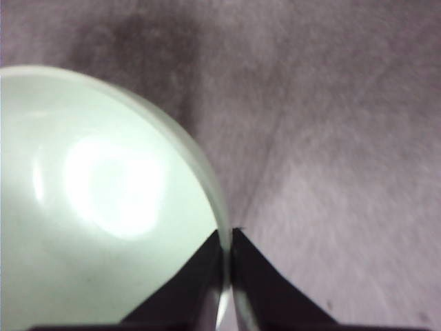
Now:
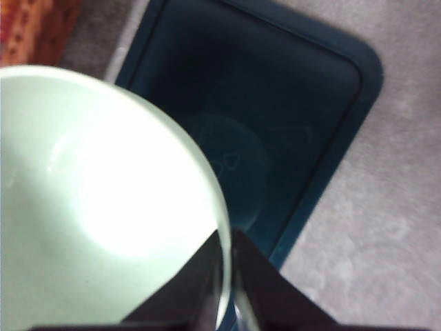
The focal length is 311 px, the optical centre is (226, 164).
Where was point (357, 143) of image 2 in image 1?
out of view
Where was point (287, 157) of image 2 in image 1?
out of view
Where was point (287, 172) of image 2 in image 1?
out of view
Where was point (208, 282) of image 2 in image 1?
on the gripper
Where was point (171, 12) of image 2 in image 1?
out of view
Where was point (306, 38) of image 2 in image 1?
out of view
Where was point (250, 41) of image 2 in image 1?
out of view
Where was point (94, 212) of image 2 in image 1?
out of view
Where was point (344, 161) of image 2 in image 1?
out of view
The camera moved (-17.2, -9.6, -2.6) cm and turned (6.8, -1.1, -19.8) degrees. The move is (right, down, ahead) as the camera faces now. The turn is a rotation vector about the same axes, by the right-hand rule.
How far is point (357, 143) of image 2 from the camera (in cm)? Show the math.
Same point in image 1: out of view, so can't triangulate
Depth ≈ 19.8 cm
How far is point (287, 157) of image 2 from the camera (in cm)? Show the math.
Same point in image 1: out of view, so can't triangulate
Depth ≈ 20.4 cm
